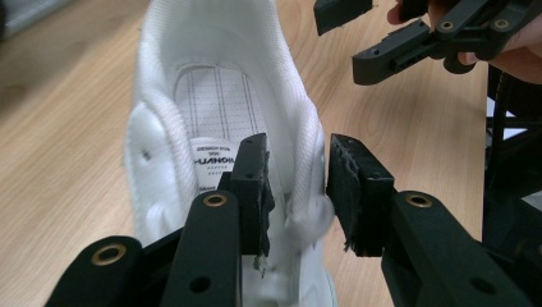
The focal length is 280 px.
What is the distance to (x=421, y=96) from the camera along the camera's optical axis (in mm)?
296

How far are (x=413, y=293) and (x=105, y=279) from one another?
6.5 centimetres

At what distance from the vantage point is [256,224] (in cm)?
7.6

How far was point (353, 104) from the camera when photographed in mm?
257

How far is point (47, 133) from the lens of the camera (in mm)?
163

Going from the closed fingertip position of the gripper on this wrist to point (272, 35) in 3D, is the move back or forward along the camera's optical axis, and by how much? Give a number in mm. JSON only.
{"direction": "forward", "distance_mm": 26}

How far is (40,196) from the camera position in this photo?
0.149 meters

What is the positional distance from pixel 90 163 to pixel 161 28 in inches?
3.54

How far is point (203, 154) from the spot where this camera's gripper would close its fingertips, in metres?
0.040

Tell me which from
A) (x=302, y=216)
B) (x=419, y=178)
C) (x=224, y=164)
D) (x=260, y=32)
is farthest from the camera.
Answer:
(x=419, y=178)

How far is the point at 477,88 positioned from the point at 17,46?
1.477 ft

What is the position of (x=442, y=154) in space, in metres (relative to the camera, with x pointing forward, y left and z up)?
(0.269, -0.167, -0.001)

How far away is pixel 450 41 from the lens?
142mm

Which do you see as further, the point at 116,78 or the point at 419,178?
the point at 419,178

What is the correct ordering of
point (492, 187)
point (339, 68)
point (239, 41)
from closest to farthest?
point (239, 41) < point (339, 68) < point (492, 187)

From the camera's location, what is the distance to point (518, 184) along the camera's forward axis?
11.71 inches

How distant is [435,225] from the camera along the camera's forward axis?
0.062 m

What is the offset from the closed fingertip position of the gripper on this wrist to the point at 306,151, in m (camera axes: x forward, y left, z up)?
(-0.015, -0.002, 0.003)

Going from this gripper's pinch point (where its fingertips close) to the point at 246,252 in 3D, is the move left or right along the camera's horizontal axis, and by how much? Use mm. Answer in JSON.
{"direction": "left", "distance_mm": 17}

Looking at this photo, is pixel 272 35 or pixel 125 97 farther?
pixel 125 97

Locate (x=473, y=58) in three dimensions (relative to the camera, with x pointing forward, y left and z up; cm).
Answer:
(16.7, -12.3, 5.8)

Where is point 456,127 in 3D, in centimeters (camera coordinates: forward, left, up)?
(29.4, -19.8, 2.8)

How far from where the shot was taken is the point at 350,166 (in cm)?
8.5

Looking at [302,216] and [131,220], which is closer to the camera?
[302,216]

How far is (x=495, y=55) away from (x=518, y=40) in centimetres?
4.1

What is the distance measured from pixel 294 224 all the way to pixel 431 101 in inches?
10.85

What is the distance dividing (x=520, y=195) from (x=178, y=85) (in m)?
0.369
